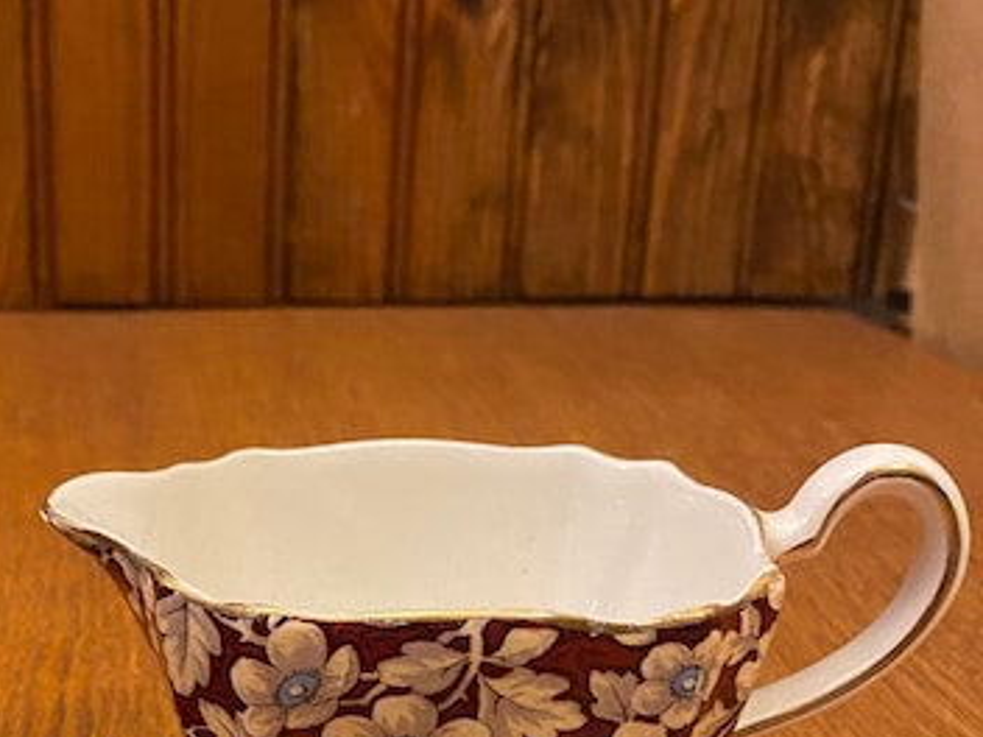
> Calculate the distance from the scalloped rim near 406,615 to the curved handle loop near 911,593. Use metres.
0.08 m
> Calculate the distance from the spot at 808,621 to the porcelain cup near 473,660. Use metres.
0.18 m
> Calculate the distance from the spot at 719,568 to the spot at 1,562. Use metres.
0.20 m
